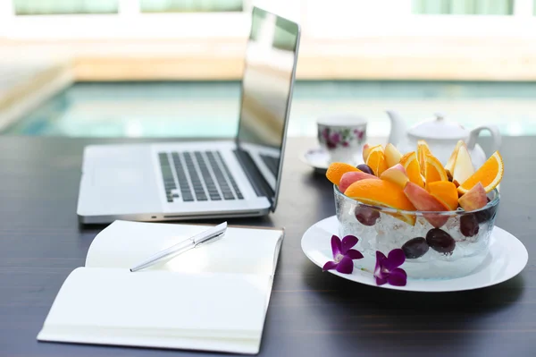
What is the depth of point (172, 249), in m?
0.72
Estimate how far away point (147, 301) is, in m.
0.61
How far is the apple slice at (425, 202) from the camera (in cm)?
63.3
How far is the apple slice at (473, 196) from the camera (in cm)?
63.6
